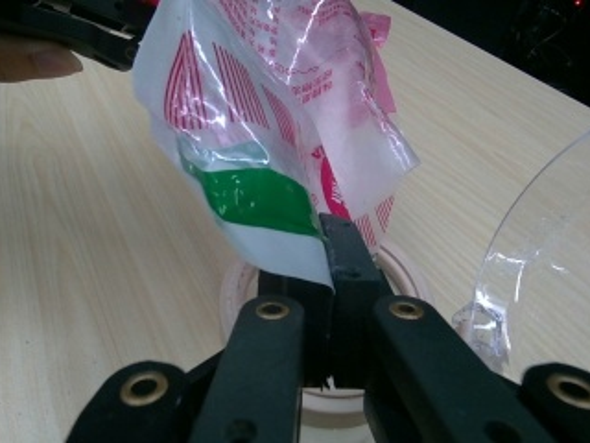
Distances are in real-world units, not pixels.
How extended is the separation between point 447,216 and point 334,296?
257 mm

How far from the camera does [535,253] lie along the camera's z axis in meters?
0.13

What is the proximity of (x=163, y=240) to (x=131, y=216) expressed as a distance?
3.3 cm

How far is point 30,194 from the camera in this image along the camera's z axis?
28.8 cm

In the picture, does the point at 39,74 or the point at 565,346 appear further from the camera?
the point at 565,346

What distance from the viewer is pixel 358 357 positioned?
0.08 m

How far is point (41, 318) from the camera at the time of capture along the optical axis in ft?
0.74

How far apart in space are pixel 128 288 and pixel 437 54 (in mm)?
460

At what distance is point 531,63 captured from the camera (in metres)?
1.73

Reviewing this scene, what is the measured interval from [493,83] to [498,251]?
1.339ft

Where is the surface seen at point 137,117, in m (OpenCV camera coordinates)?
(-0.145, -0.096, 0.362)

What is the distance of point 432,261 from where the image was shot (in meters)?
0.28

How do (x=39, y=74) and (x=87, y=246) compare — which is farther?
(x=87, y=246)

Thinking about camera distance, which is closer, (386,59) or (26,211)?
(26,211)

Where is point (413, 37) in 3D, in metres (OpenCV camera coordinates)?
(0.157, -0.244, 0.534)

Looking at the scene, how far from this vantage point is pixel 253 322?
0.07 metres

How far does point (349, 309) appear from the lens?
81 millimetres
